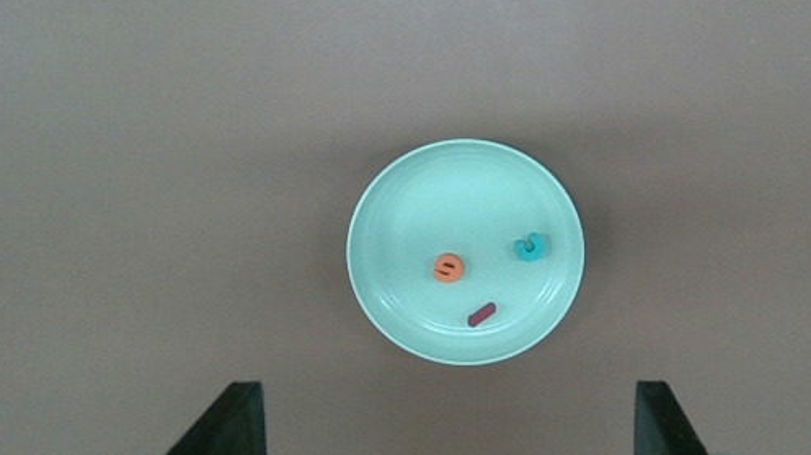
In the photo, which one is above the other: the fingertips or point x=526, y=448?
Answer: the fingertips
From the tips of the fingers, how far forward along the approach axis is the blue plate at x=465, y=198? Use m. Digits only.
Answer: 0.375
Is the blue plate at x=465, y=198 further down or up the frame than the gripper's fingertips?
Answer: up
